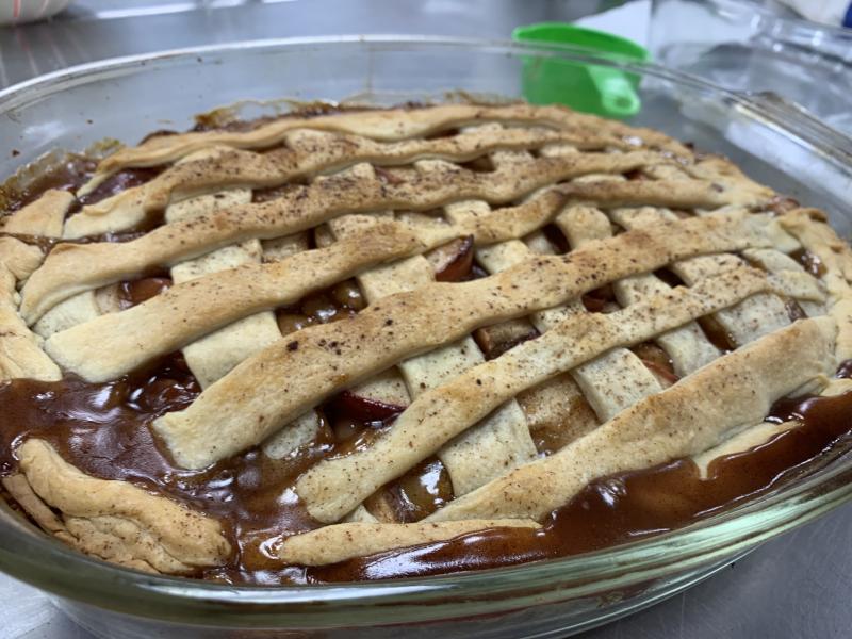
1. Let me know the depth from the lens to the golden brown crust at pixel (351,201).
36.6 centimetres
